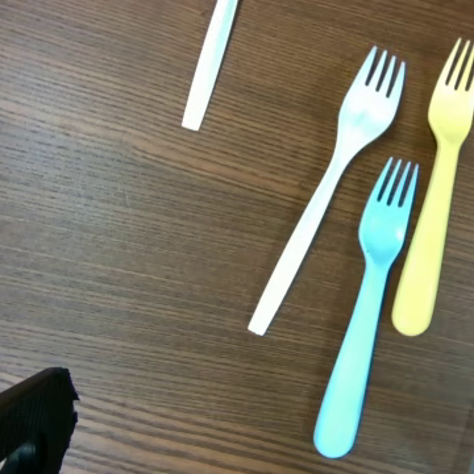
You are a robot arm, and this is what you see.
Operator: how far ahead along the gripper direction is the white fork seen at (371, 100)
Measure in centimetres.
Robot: 16cm
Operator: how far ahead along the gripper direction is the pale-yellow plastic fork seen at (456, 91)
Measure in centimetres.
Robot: 17cm
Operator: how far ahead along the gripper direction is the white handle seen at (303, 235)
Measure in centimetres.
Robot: 13cm
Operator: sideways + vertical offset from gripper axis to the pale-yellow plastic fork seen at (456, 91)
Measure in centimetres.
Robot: Right by 10cm, then up by 4cm
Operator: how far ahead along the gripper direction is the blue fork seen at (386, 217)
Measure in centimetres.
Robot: 14cm
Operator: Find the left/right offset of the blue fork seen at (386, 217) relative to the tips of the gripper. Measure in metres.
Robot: Right by 0.06m
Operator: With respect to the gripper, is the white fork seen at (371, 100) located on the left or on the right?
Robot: Right
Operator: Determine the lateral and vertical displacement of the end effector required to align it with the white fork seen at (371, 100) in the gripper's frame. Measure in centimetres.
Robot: Right by 5cm, then up by 4cm
